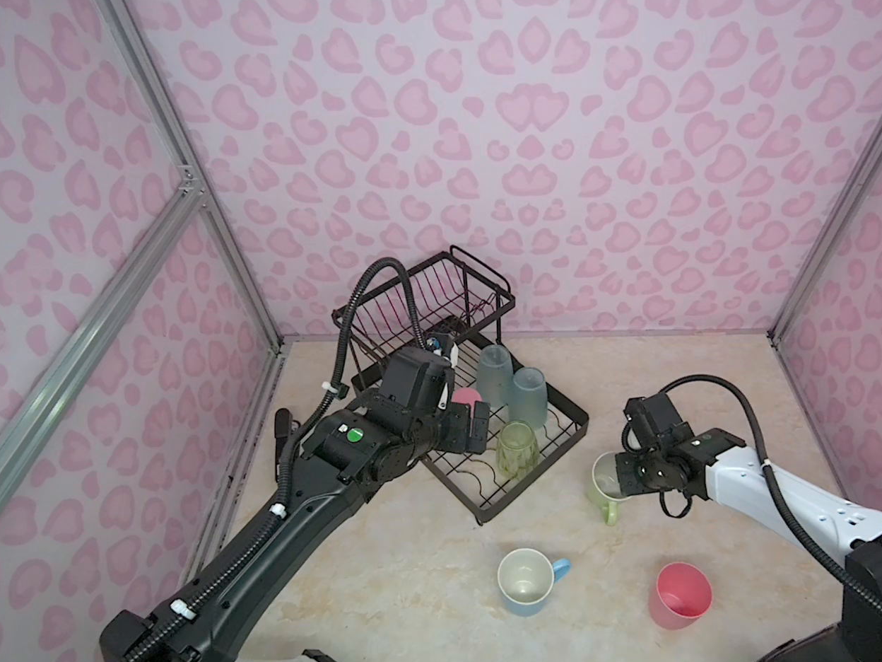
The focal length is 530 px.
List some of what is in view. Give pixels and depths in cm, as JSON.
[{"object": "green transparent cup", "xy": [518, 448], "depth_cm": 91.7}, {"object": "blue mug white inside", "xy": [526, 578], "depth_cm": 86.0}, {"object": "pink cup", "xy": [681, 595], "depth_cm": 84.8}]
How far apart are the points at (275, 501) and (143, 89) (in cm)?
74.1
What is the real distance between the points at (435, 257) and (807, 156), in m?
0.699
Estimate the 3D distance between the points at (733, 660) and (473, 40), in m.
1.026
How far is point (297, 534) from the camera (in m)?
0.451
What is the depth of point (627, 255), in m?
1.107
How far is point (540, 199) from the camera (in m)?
1.006
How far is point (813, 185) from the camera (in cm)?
98.9
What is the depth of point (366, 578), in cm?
87.8
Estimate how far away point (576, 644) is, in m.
0.813
